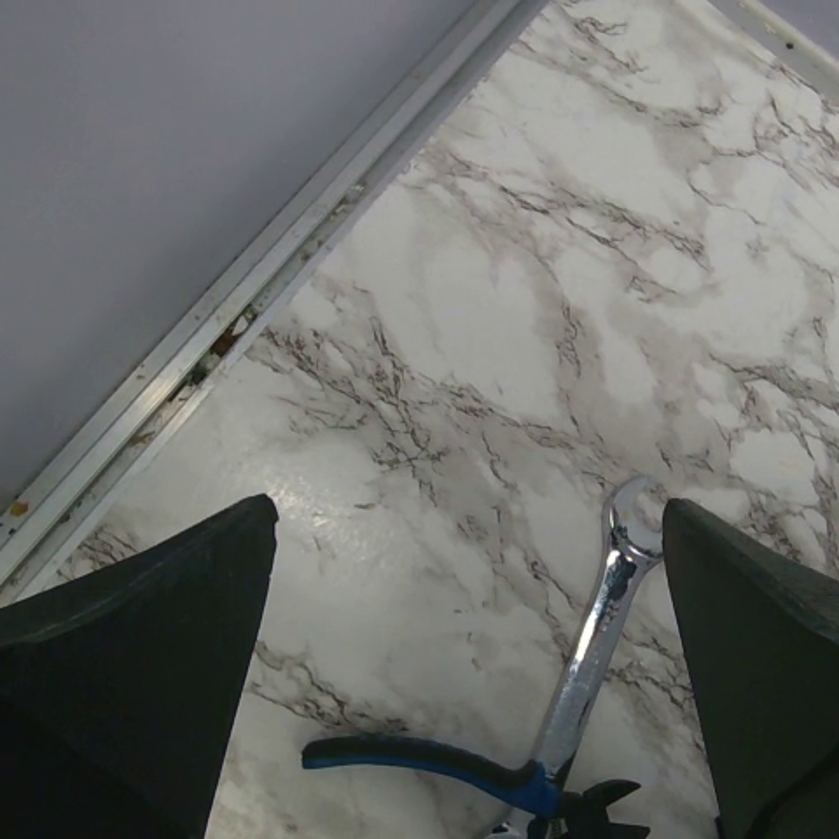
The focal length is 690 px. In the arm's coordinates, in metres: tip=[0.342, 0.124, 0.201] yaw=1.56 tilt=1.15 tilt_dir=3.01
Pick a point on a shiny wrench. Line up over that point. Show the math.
Shiny wrench: at (635, 546)
Spot straight below the gripper: (381, 567)
Offset right in the picture ≈ 0.129 m
Offset up in the picture ≈ 0.012 m
Picture right, in the arm's axes = (cos(yaw), sin(yaw)) = (cos(1.56), sin(1.56)) = (0.011, 1.000)
Picture up, in the arm's axes = (-sin(yaw), cos(yaw)) = (-1.000, 0.011)
Move = offset right · picture right + offset up · picture up = 0.129 · (0.011, 1.000) + 0.012 · (-1.000, 0.011) = (-0.011, 0.129) m
Target = tip + move = (0.342, 0.124) + (-0.011, 0.129) = (0.331, 0.253) m
Distance to move = √((-0.011)² + 0.129²) = 0.129 m
Lined up before moving (within 0.02 m)? 0.129 ≥ 0.02, so no
